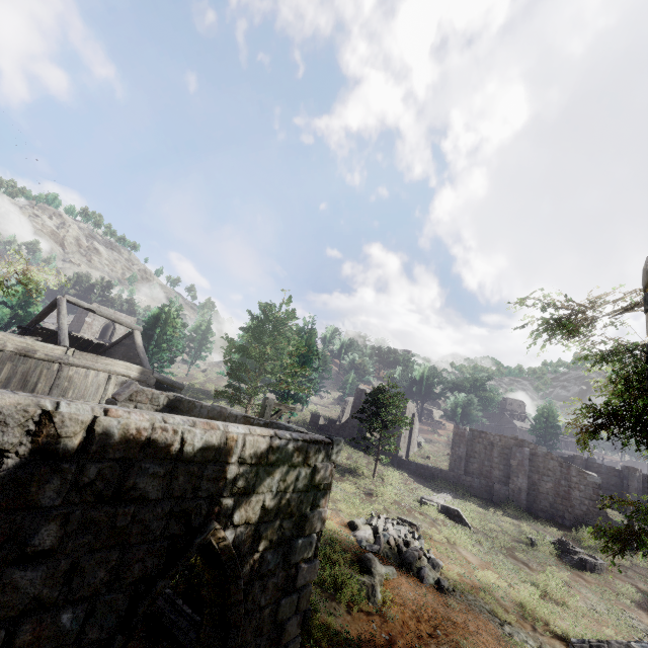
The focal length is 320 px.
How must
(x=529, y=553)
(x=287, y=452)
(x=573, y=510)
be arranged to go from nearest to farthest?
(x=287, y=452) → (x=529, y=553) → (x=573, y=510)

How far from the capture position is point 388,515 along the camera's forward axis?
18234mm

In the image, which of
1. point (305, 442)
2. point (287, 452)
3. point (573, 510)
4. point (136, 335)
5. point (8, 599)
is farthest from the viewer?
point (573, 510)

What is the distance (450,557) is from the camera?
15445mm

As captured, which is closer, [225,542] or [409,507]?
[225,542]

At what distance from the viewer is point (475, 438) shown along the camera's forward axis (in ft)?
101

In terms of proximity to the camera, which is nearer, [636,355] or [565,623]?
[636,355]

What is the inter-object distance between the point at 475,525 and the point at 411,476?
8414 mm

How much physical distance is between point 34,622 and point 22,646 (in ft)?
0.54

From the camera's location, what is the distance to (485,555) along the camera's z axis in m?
17.2

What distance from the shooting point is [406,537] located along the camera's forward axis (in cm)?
1534

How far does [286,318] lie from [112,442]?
718 inches

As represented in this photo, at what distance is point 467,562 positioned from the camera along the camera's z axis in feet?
50.8

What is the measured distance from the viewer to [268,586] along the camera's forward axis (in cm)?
513

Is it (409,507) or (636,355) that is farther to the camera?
(409,507)

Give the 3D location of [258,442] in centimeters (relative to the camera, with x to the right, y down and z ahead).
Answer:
(-97, 177, 482)

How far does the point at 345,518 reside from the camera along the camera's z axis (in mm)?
16031

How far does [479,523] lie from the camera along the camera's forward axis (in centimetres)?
2253

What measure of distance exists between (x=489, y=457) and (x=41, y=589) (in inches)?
1334

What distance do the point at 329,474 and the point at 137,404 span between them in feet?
18.8

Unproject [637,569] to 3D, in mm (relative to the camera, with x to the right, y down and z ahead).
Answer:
(19344, 15156, 20000)

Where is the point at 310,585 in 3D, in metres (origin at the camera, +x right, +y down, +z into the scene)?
(-0.25, 4.84, 5.99)

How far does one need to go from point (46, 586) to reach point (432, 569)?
14658 mm
